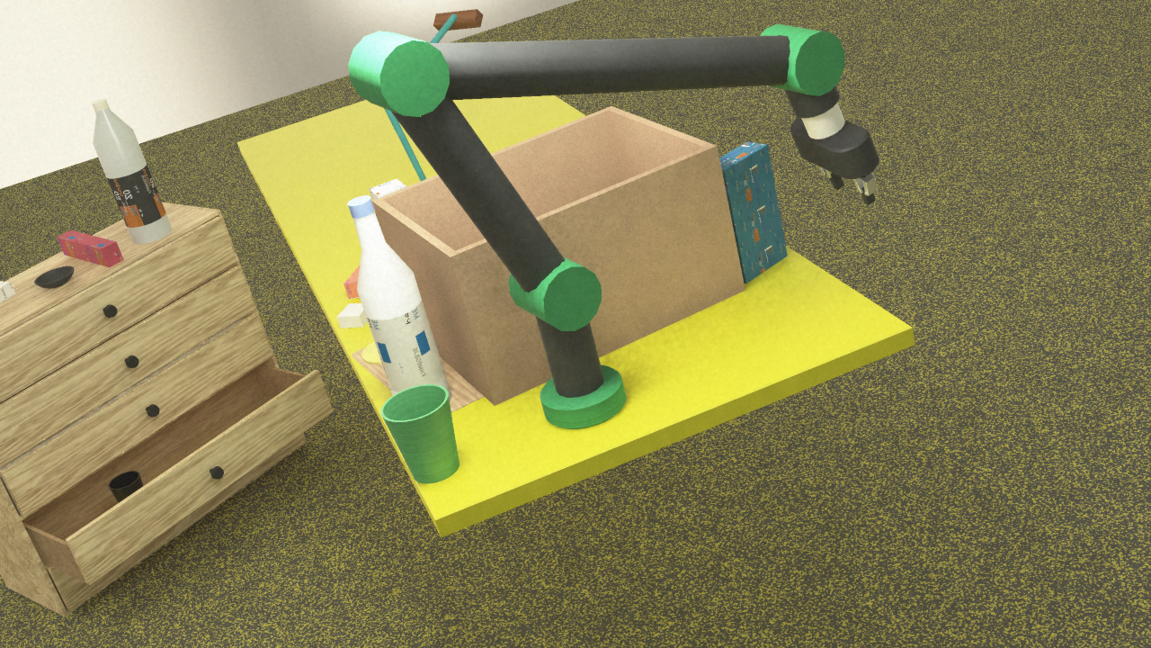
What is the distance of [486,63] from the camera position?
1.530 m

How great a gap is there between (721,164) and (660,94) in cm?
320.9

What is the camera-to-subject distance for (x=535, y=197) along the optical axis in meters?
2.086

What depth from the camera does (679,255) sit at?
1.887m

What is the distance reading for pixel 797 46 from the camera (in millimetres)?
1735

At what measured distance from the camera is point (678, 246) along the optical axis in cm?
188.1

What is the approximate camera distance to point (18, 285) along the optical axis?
294.3 cm

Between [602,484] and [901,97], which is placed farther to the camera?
[901,97]

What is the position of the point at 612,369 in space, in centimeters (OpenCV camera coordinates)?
(4.8, 5.8, 177.0)

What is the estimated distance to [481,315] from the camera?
5.829 ft

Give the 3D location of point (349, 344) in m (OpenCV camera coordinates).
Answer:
(-0.343, 0.031, 2.103)

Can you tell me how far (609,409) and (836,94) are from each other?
50.8 centimetres

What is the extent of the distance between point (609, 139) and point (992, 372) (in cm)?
122.6

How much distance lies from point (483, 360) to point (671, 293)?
284mm

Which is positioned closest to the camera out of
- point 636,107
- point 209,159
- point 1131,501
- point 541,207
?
point 541,207

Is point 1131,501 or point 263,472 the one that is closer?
point 1131,501

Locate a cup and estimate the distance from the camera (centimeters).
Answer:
(423, 434), 165.3 centimeters

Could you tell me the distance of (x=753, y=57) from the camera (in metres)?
1.714

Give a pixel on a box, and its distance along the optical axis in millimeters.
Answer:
[753, 208], 1953 millimeters
